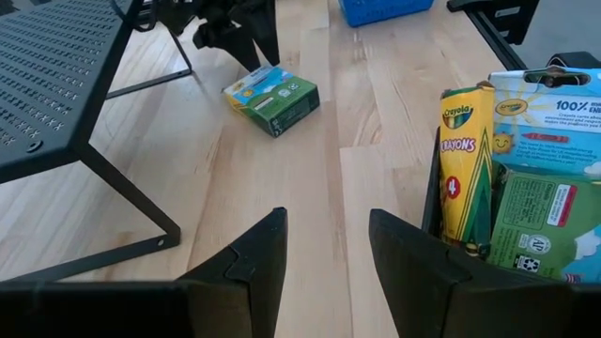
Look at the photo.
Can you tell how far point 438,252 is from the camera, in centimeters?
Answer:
Maybe 7.2 cm.
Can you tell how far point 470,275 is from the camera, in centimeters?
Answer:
Maybe 6.1 cm.
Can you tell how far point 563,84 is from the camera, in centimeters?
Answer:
Maybe 18.0 cm.
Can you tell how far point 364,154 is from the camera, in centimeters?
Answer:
Maybe 30.3 cm.
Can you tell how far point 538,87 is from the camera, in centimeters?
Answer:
Maybe 18.5 cm.
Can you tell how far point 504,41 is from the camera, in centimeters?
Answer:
Maybe 37.6 cm.
